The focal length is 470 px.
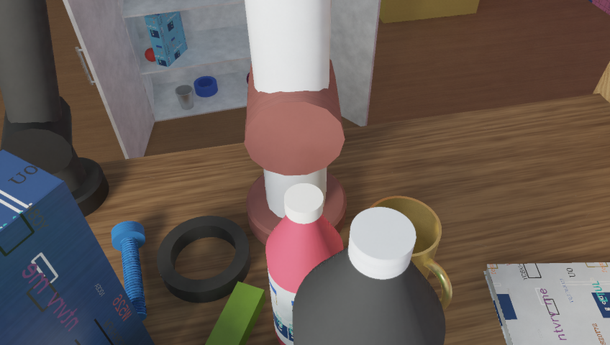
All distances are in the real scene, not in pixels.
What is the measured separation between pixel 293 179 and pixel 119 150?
5.726 feet

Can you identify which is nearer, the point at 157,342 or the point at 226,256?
the point at 157,342

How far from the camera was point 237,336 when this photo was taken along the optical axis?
1.583 feet

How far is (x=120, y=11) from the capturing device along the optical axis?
5.923 ft

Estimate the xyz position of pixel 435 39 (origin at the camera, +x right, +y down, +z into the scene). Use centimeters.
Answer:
(74.0, -75.2, 268.1)

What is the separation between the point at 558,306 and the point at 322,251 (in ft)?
0.993

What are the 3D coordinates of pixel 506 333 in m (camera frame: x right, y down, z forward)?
(0.214, 0.171, 0.504)

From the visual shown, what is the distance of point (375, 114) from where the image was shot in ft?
7.296

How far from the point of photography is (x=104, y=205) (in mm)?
637

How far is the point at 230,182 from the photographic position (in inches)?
26.09

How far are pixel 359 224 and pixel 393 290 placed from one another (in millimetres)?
36

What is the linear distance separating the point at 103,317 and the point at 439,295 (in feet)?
1.161

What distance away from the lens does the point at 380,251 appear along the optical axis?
0.688 ft

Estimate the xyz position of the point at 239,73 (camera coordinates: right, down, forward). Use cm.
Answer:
(-34.1, -51.3, 245.2)

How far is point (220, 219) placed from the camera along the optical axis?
1.926 feet

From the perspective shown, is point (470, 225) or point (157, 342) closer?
point (157, 342)

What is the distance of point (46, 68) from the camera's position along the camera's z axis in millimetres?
494

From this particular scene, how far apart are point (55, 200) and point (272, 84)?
0.210 meters

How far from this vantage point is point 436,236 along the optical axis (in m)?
0.481

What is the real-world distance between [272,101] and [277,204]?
16.5 centimetres

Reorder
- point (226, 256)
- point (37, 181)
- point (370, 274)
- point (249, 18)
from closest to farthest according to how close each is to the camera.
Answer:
point (370, 274), point (37, 181), point (249, 18), point (226, 256)

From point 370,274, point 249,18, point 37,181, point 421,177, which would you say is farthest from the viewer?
point 421,177
